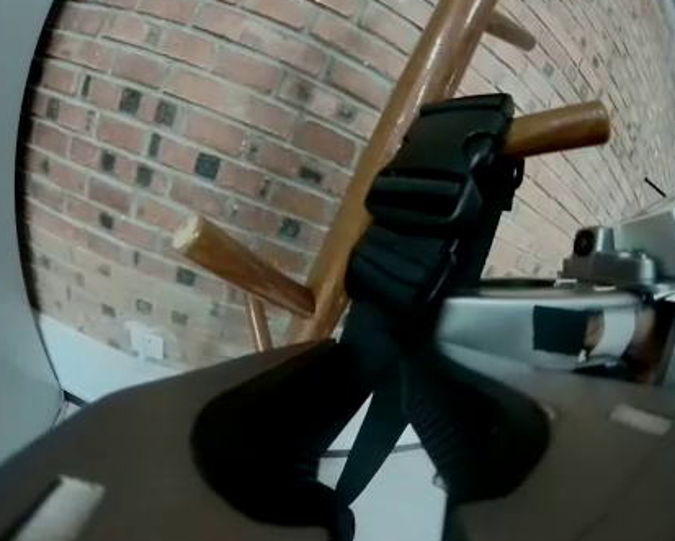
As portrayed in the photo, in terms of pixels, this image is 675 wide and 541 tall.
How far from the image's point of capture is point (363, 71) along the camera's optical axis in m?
0.327

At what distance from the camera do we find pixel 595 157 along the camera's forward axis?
46.1 centimetres

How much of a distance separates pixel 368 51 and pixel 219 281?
0.524 metres

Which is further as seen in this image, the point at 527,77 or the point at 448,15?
the point at 527,77

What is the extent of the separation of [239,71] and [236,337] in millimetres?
557

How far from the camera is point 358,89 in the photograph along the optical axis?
1.125 feet

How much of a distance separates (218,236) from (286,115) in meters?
0.359

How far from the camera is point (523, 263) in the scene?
0.617 meters

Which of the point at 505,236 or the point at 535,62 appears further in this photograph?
the point at 505,236

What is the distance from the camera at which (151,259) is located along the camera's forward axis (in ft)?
1.496

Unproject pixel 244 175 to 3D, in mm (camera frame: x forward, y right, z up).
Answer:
(400, -166, 160)

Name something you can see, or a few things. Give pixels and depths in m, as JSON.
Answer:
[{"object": "peg", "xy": [558, 125], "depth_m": 0.058}]

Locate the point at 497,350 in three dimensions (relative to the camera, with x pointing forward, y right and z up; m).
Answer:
(0.094, 0.068, -0.038)

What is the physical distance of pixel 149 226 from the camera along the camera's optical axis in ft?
1.382

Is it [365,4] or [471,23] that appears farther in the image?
[365,4]

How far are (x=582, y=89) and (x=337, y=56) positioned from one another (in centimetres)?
66.9

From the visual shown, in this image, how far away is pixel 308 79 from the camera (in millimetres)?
327

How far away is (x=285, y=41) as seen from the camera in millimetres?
289
